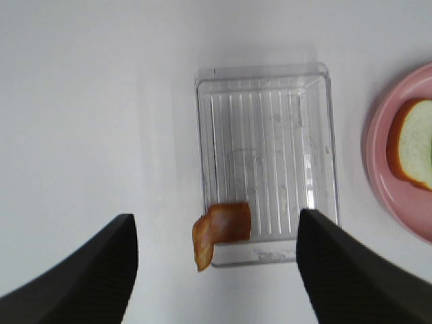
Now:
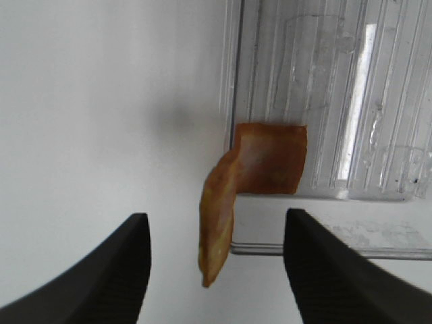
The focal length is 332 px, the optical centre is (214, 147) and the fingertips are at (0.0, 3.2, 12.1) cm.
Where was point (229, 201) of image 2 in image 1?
[207, 237]
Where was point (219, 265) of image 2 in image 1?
[205, 265]
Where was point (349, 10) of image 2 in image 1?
[257, 145]
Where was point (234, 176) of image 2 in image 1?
[209, 226]
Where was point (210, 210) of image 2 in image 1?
[196, 238]
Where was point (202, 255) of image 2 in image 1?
[196, 257]
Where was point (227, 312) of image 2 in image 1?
out of view
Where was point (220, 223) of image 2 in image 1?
[202, 244]
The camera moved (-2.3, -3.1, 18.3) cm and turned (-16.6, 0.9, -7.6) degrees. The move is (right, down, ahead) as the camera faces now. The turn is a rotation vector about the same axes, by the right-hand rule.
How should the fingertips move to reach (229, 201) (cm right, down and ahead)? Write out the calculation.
In image 1: (207, 237)
Lens distortion: small
Without the rotation = (207, 237) rotated by (16.6, -0.9, 7.6) degrees = (197, 137)
Shift in y = 137 - 201 = -64 px
Pixels from centre = 137 - 147 = -10 px
Depth = (focal length * move down - pixels from centre * move ahead) / shift = (332 * (-3.1) - (-10) * 18.3) / (-64) = (-1029.2 - (-183)) / (-64) = -846.2 / (-64) = 13.2 cm
Right of the camera = (x - centre x) * depth / focal length = (229 - 214) * 13.2 / 332 = 0.6 cm
Down from the camera = (y - centre y) * depth / focal length = (201 - 147) * 13.2 / 332 = 2.1 cm
Offset = (right, down, depth) - fingertips = (0.6, 2.1, 13.2) - (0.0, 3.2, 12.1) = (0.6, -1.1, 1.1) cm
Between the fingers? maybe
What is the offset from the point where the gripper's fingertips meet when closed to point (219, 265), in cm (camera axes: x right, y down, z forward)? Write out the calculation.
In image 1: (205, 265)
Lens distortion: small
Without the rotation = (205, 265) rotated by (16.6, -0.9, 7.6) degrees = (192, 162)
Shift in y = 162 - 265 = -103 px
Pixels from centre = 162 - 147 = 15 px
Depth = (focal length * move down - pixels from centre * move ahead) / shift = (332 * (-3.1) - 15 * 18.3) / (-103) = (-1029.2 - 274.5) / (-103) = -1303.7 / (-103) = 12.7 cm
Right of the camera = (x - centre x) * depth / focal length = (219 - 214) * 12.7 / 332 = 0.2 cm
Down from the camera = (y - centre y) * depth / focal length = (265 - 147) * 12.7 / 332 = 4.5 cm
Offset = (right, down, depth) - fingertips = (0.2, 4.5, 12.7) - (0.0, 3.2, 12.1) = (0.2, 1.3, 0.6) cm
Between the fingers? maybe
